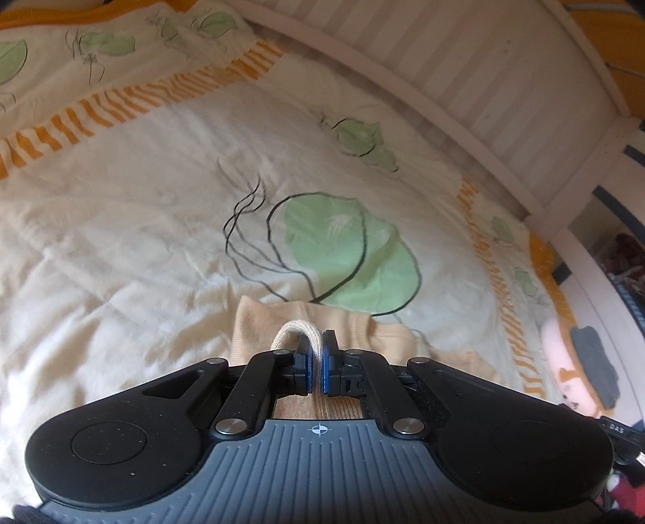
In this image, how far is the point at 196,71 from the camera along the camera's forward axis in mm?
543

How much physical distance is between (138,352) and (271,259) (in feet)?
0.58

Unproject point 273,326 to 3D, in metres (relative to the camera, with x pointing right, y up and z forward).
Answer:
(-0.035, -0.042, 0.226)

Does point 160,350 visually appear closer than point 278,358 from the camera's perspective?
No

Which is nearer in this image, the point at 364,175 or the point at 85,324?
the point at 85,324

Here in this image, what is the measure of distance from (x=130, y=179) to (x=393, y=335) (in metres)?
0.33

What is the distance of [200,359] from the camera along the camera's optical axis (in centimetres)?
19.8

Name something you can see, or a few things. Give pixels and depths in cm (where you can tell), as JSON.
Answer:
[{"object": "white slatted bed rail", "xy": [464, 69], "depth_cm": 82.7}, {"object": "crumpled white cotton duvet", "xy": [121, 242], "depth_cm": 21.8}, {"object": "small cream-beige knit garment", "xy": [278, 323]}]

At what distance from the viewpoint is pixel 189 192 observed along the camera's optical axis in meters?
0.31

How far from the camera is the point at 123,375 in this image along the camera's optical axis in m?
0.15

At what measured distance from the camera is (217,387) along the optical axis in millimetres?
79

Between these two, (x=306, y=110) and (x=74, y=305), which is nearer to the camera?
(x=74, y=305)

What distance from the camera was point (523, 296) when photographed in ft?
2.38

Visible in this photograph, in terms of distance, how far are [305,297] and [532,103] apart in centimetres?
124.4

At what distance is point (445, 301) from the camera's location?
433mm

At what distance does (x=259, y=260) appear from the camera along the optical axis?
305 millimetres

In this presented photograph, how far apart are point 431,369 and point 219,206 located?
0.989ft

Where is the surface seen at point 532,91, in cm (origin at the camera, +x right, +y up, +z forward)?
(85.3, 71.6, 81.0)
